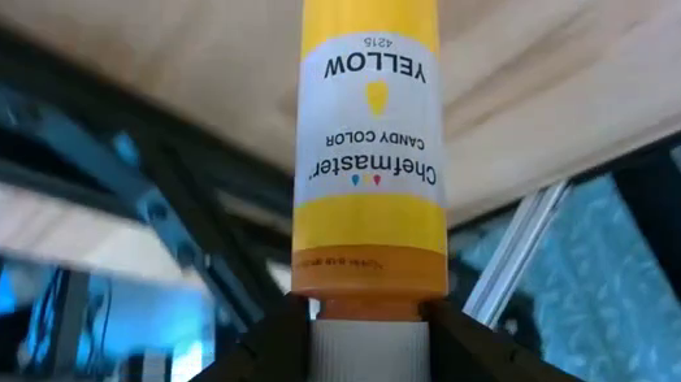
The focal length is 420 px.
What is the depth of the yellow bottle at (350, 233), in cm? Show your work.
Physical span ≈ 3.4 cm
Endpoints: (294, 233), (445, 233)
Span in pixels = 445 - 294 = 151 px
Distance from the camera = focal length * physical span / span in pixels = 420 * 3.4 / 151 = 9.5 cm
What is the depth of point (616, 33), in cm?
17.4
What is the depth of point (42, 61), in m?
0.148
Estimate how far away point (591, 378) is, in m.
1.762
